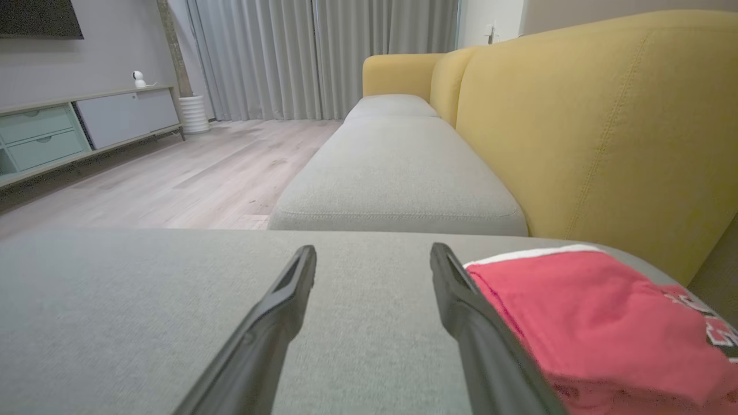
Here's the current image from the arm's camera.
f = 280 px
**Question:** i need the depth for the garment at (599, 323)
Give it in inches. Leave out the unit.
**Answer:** 7.8

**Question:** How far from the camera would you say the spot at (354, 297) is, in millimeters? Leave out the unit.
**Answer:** 293

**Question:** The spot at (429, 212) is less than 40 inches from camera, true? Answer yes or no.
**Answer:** Yes.

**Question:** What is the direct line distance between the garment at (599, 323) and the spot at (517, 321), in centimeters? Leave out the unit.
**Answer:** 6.2

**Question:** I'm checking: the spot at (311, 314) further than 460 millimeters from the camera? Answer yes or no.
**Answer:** No.

